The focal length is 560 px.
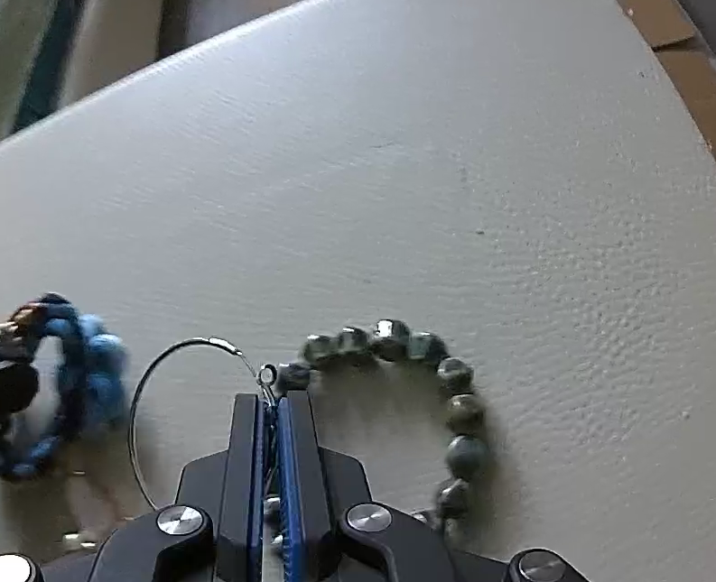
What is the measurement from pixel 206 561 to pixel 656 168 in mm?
137

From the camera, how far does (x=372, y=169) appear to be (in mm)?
160

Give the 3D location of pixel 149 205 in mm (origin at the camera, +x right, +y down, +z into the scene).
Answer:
(-72, -30, 183)

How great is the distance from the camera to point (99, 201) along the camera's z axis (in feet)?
0.632

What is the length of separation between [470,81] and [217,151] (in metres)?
0.088

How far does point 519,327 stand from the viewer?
0.429 feet

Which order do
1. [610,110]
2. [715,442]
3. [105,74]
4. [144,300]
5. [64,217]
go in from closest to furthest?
[715,442] < [610,110] < [144,300] < [64,217] < [105,74]

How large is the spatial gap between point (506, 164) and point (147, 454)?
0.427 feet

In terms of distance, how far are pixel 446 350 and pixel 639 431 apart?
0.166ft

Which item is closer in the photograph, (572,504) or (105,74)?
(572,504)

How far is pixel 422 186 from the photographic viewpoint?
0.152 m

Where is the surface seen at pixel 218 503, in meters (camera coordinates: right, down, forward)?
(-0.022, 0.036, 0.086)

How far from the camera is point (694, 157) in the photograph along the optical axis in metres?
0.128

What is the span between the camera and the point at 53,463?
154 mm

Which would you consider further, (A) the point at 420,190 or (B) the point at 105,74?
(B) the point at 105,74

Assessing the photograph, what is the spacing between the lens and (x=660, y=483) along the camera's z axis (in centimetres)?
10.6

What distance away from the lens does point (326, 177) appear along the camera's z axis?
0.164m
